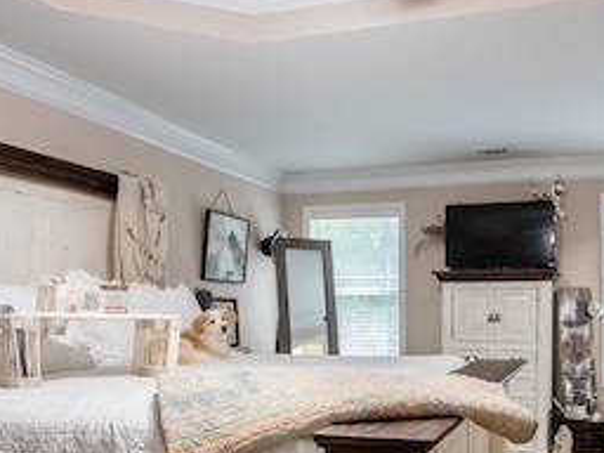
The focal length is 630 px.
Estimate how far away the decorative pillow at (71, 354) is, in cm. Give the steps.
Edge pixels: (41, 356), (94, 356)
Physical size ≈ 19.7 cm
Size in pixels = 94 − 41 = 53 px
Distance = focal length × physical size ÷ size in pixels = 630 × 19.7 ÷ 53 = 234.2 cm
